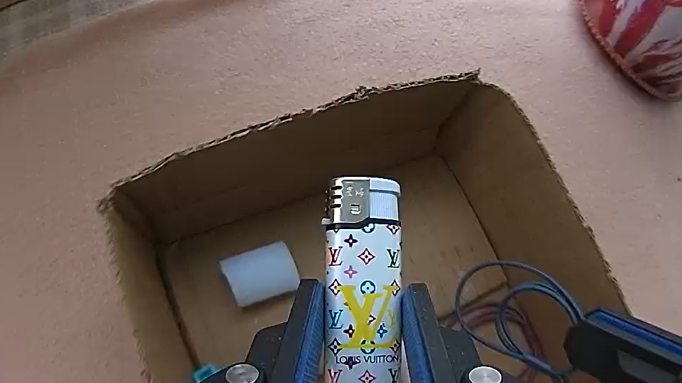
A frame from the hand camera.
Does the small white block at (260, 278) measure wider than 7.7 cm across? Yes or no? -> No.
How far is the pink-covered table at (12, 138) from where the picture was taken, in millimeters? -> 192 mm.
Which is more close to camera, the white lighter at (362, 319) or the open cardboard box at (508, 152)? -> The white lighter.
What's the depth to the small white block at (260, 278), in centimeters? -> 18.5 cm.
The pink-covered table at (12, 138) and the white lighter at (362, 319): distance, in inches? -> 9.1 in.
